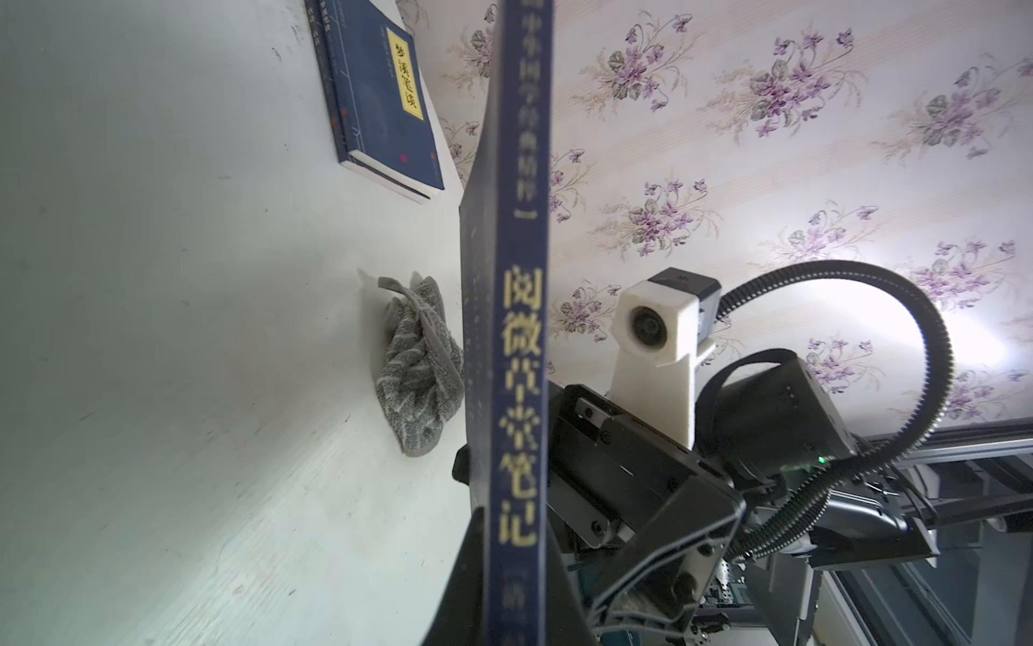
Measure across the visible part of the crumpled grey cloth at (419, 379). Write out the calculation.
Physical size: about 16.8 cm
Edge pixels: (419, 278), (419, 456)
Size in pixels = 456 - 278 = 178 px
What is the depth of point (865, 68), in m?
0.506
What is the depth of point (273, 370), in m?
0.217
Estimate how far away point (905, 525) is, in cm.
36.5
